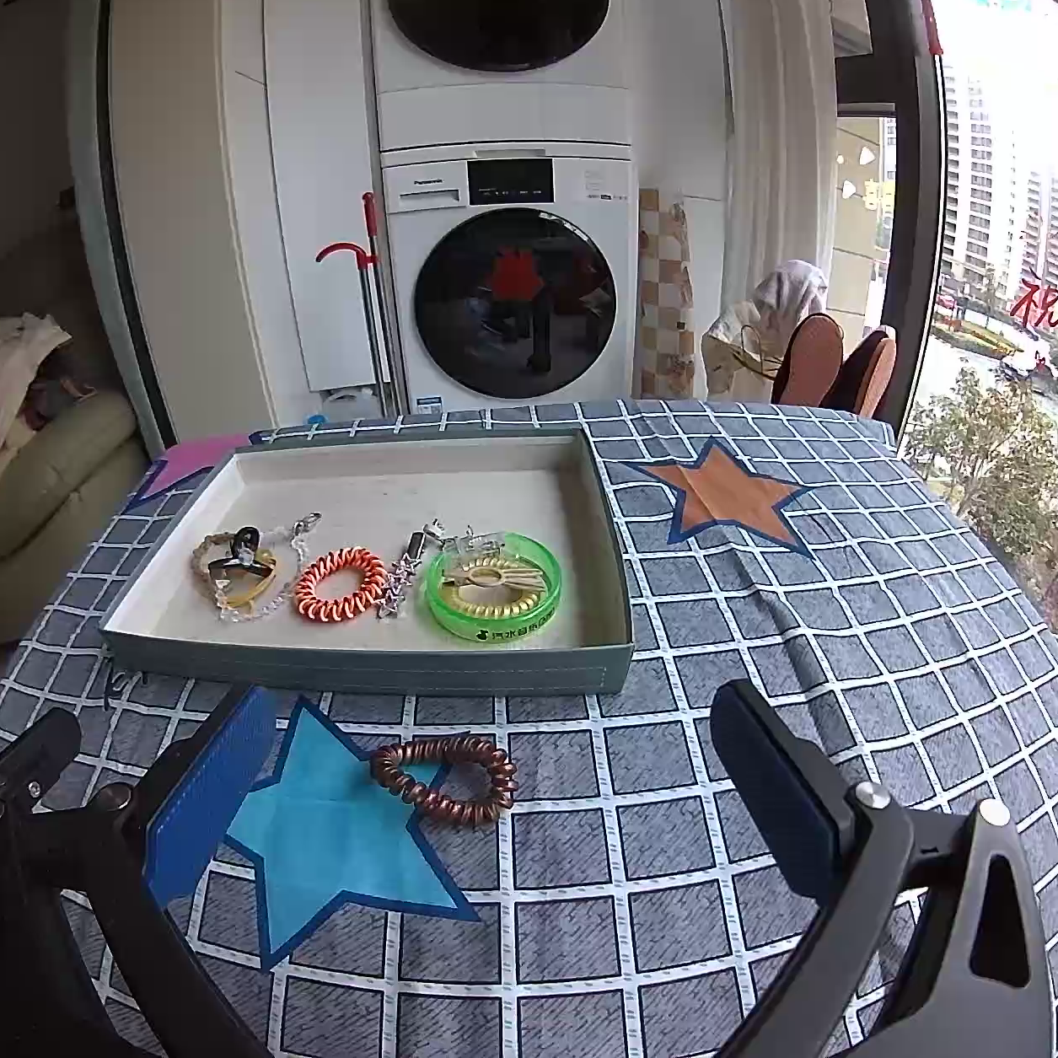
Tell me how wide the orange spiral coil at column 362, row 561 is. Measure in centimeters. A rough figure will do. 6 centimeters
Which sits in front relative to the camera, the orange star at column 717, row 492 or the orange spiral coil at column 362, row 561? the orange spiral coil
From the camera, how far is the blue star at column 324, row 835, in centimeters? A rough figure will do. 18 centimeters
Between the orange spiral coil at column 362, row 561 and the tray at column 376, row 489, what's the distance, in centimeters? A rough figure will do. 10 centimeters
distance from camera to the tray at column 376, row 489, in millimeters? 386 millimeters
